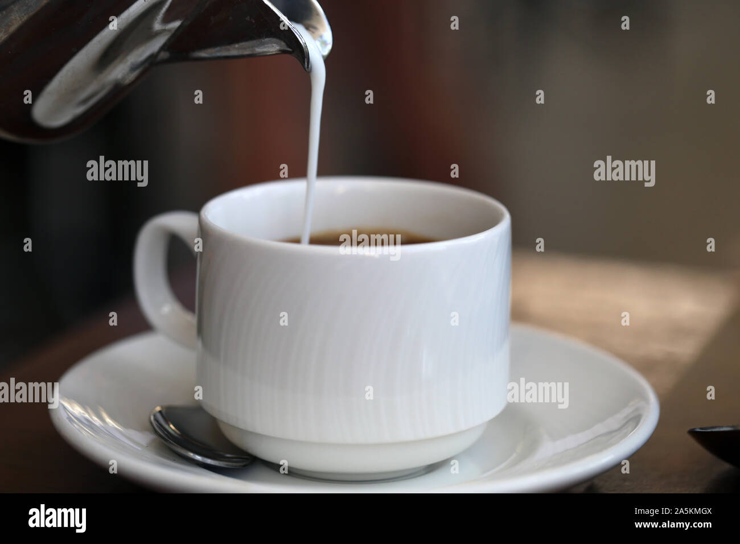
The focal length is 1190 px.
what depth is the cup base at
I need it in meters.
approx. 0.294 metres
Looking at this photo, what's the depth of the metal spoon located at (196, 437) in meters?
approx. 0.327 metres
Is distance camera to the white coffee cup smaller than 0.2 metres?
nope
